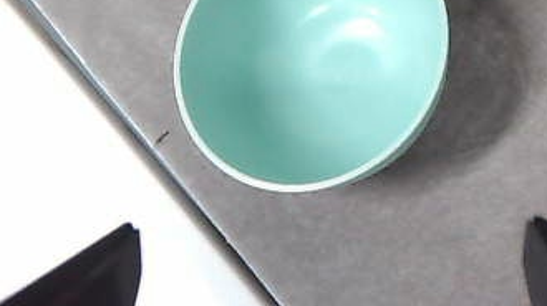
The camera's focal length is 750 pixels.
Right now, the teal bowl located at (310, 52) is 0.239 metres from the gripper tips.
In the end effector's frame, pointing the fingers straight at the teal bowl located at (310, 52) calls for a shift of 0.010 metres left and 0.052 metres down.
